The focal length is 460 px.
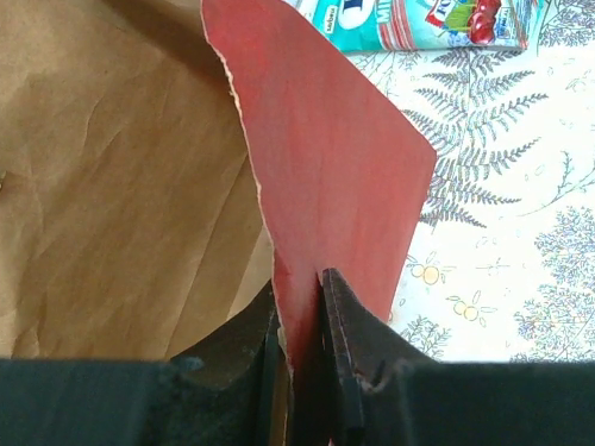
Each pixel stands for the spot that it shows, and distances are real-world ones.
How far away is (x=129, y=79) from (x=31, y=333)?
0.138 m

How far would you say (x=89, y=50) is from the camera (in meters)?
0.211

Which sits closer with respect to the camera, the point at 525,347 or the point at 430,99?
the point at 525,347

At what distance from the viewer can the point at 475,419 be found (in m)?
0.031

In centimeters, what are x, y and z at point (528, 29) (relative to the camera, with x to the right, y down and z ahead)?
(15.5, -13.0, 29.9)

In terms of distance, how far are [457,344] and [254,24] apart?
0.262 meters

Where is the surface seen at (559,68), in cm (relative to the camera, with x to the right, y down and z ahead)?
(17.4, -10.2, 29.5)

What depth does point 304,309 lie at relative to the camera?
0.342 feet

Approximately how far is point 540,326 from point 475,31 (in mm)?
201

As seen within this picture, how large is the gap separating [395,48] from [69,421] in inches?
14.26

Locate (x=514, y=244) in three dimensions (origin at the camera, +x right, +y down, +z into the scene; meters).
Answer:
(0.142, 0.014, 0.295)

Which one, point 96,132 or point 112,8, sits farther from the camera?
point 96,132

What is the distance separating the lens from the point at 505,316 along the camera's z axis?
291mm

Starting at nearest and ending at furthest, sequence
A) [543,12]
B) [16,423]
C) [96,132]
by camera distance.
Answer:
[16,423] → [96,132] → [543,12]

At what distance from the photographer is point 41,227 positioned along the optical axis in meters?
0.228

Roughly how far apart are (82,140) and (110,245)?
2.45 inches

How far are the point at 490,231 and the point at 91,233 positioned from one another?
245 millimetres

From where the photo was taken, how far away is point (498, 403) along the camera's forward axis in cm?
3.2

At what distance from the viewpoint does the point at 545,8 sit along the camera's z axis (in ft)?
0.998

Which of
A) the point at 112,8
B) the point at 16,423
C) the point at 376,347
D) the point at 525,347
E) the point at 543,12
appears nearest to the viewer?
the point at 16,423

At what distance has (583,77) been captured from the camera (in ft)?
0.942

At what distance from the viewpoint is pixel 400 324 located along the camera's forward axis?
0.325 metres

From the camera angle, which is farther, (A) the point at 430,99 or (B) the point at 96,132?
(A) the point at 430,99
